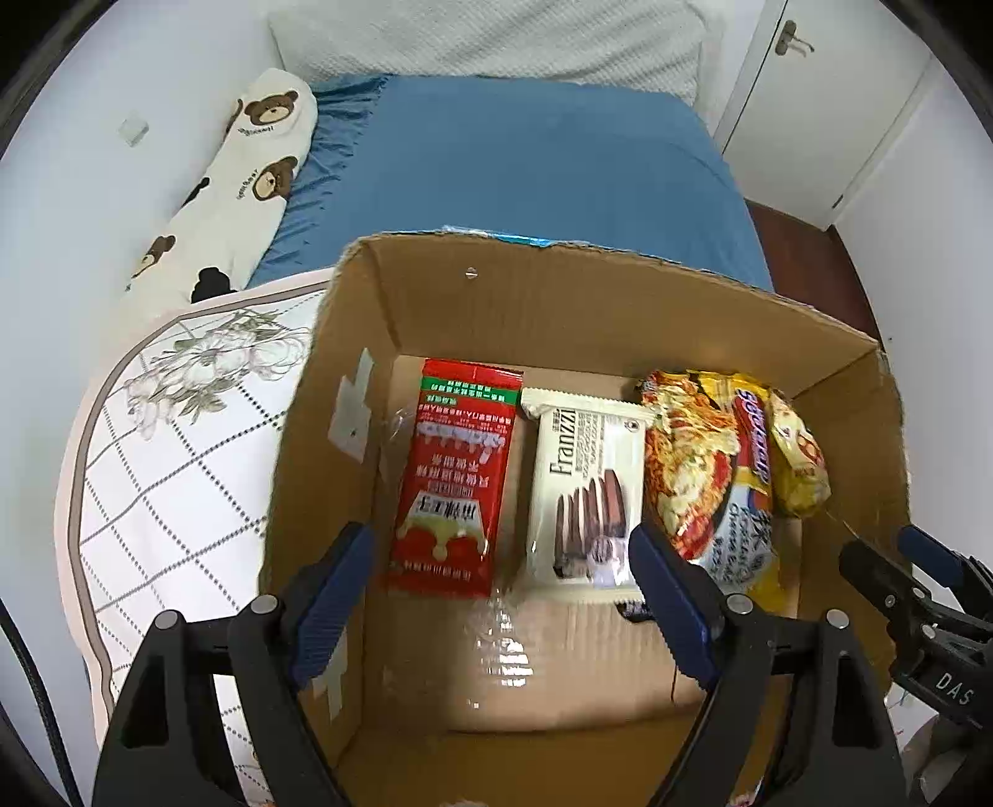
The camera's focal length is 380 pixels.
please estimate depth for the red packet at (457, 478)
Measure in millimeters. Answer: About 192 millimeters from the camera.
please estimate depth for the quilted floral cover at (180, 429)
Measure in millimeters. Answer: About 184 millimeters from the camera.
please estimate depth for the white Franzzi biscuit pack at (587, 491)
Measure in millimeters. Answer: About 179 millimeters from the camera.
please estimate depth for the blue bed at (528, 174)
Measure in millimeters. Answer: About 682 millimeters from the camera.
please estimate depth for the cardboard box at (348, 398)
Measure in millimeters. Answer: About 152 millimeters from the camera.
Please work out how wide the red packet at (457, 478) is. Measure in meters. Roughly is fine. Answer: Maybe 0.05 meters.
